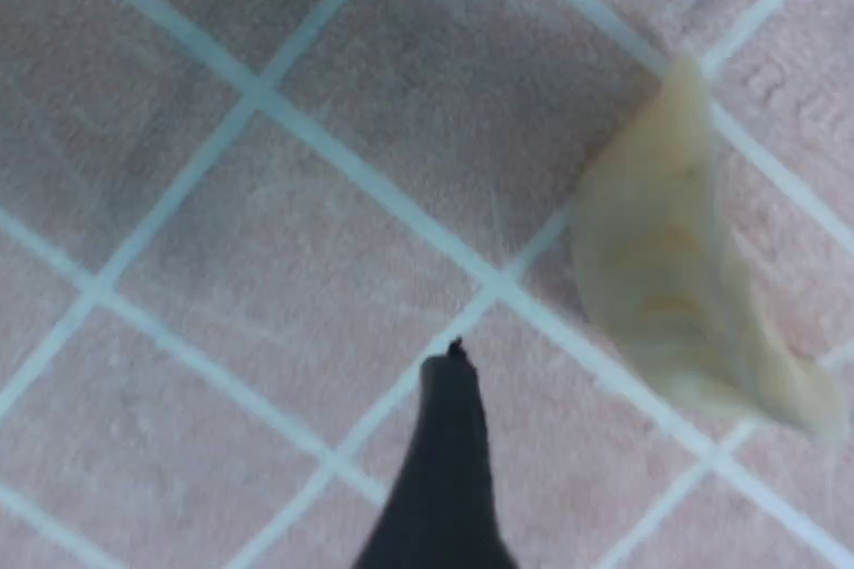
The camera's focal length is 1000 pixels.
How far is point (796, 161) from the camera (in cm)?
15.4
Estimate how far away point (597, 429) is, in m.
0.167
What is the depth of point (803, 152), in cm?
15.3
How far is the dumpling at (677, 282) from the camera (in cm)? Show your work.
True size ≈ 2.6 cm
Edges: (589, 320), (742, 255)
Size in pixels = √((742 - 589)² + (320 - 255)²) = 166 px
Distance from the camera = focal length × true size / size in pixels = 1000 × 2.6 / 166 = 15.7 cm
